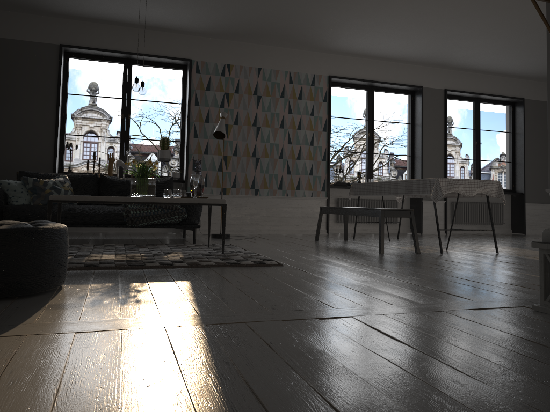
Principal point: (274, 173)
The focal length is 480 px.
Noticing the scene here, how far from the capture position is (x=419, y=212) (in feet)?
27.3

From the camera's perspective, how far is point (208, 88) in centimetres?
726

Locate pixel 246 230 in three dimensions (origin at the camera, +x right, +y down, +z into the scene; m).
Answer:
(-0.44, 0.88, 7.30)

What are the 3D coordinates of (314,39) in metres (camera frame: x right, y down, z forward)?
(0.61, -2.05, 7.28)

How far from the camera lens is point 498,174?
47.6 meters

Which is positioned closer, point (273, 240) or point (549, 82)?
point (549, 82)

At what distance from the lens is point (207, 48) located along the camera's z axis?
7.28 meters

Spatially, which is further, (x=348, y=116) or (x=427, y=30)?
(x=348, y=116)

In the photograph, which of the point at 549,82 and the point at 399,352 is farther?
the point at 549,82

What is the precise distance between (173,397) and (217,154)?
20.2 ft

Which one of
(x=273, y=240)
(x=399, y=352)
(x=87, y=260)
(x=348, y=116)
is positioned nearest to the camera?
(x=399, y=352)

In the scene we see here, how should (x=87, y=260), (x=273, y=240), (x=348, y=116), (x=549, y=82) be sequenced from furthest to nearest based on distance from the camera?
(x=348, y=116) > (x=273, y=240) > (x=87, y=260) > (x=549, y=82)

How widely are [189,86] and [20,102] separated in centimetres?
230

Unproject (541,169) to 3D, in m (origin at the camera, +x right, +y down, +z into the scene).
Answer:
(5.18, -0.07, 9.25)

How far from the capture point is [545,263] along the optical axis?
225 centimetres

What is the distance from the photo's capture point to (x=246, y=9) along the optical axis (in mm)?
6191

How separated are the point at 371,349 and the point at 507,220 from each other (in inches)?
345

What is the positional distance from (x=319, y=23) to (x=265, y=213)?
294cm

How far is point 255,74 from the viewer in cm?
750

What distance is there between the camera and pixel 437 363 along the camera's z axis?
1461mm

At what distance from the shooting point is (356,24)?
662 centimetres

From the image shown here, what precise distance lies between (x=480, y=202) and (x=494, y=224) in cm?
51

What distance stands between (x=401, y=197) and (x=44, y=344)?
5.92 metres
